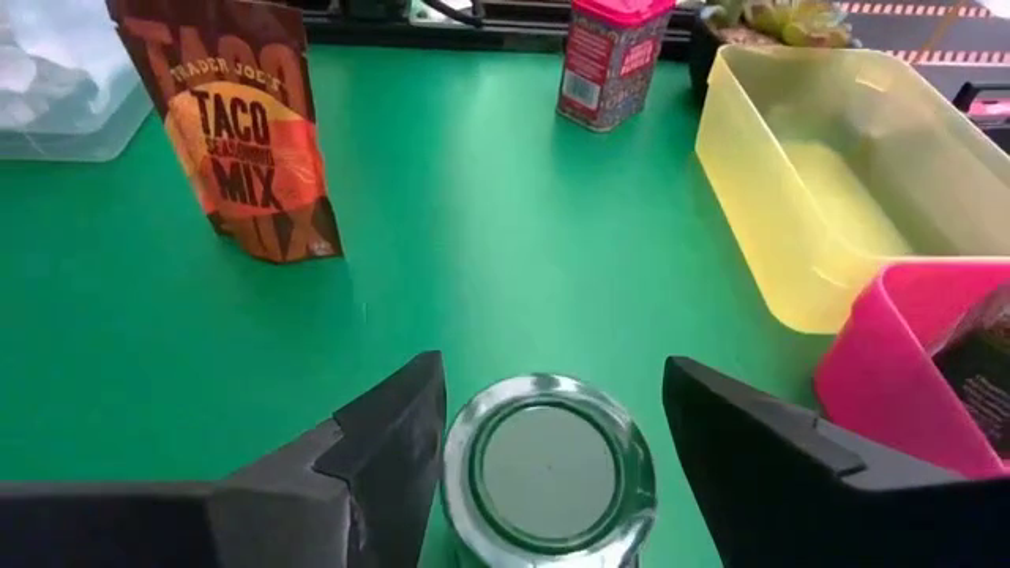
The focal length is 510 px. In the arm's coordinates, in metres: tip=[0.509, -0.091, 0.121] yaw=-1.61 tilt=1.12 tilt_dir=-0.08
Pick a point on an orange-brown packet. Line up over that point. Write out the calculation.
Orange-brown packet: at (215, 49)
Spot straight below the gripper: (558, 382)
Offset right in the image ≈ -0.128 m
Offset up in the image ≈ 0.143 m
Image right, in the arm's axes = (cos(yaw), sin(yaw)) = (cos(-1.61), sin(-1.61)) = (-0.039, -0.999)
Image up, in the arm's axes = (-sin(yaw), cos(yaw)) = (0.999, -0.039)
Move = offset right × image right + offset up × image up = -0.128 × (-0.039, -0.999) + 0.143 × (0.999, -0.039) = (0.148, 0.122) m
Goal = tip + move = (0.509, -0.091) + (0.148, 0.122) = (0.657, 0.031) m
Length of the move = √(0.148² + 0.122²) = 0.192 m
Lined up before the move (within 0.02 m)? 0.192 ≥ 0.02, so no
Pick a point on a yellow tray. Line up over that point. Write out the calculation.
Yellow tray: at (857, 174)
Spot straight below the gripper: (558, 382)
Offset right in the image ≈ 0.241 m
Offset up in the image ≈ 0.241 m
Image right, in the arm's axes = (cos(yaw), sin(yaw)) = (cos(-1.61), sin(-1.61)) = (-0.039, -0.999)
Image up, in the arm's axes = (-sin(yaw), cos(yaw)) = (0.999, -0.039)
Move = offset right × image right + offset up × image up = 0.241 × (-0.039, -0.999) + 0.241 × (0.999, -0.039) = (0.231, -0.250) m
Goal = tip + move = (0.509, -0.091) + (0.231, -0.250) = (0.740, -0.341) m
Length of the move = √(0.231² + (-0.250)²) = 0.340 m
Lined up before the move (within 0.02 m)? 0.340 ≥ 0.02, so no
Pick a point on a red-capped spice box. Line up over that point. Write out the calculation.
Red-capped spice box: at (619, 26)
Spot straight below the gripper: (558, 382)
Offset right in the image ≈ 0.057 m
Offset up in the image ≈ 0.267 m
Image right, in the arm's axes = (cos(yaw), sin(yaw)) = (cos(-1.61), sin(-1.61)) = (-0.039, -0.999)
Image up, in the arm's axes = (-sin(yaw), cos(yaw)) = (0.999, -0.039)
Move = offset right × image right + offset up × image up = 0.057 × (-0.039, -0.999) + 0.267 × (0.999, -0.039) = (0.265, -0.067) m
Goal = tip + move = (0.509, -0.091) + (0.265, -0.067) = (0.774, -0.158) m
Length of the move = √(0.265² + (-0.067)²) = 0.273 m
Lined up before the move (within 0.02 m)? 0.273 ≥ 0.02, so no
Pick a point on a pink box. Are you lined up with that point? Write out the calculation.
Pink box: at (886, 393)
Spot straight below the gripper: (558, 382)
Offset right in the image ≈ 0.143 m
Offset up in the image ≈ 0.046 m (measured parallel to the ground, though from here the point appears below the landing spot)
Image right, in the arm's axes = (cos(yaw), sin(yaw)) = (cos(-1.61), sin(-1.61)) = (-0.039, -0.999)
Image up, in the arm's axes = (-sin(yaw), cos(yaw)) = (0.999, -0.039)
Move = offset right × image right + offset up × image up = 0.143 × (-0.039, -0.999) + 0.046 × (0.999, -0.039) = (0.040, -0.145) m
Goal = tip + move = (0.509, -0.091) + (0.040, -0.145) = (0.549, -0.236) m
Length of the move = √(0.040² + (-0.145)²) = 0.150 m
Lined up (within 0.02 m)? 0.150 ≥ 0.02, so no
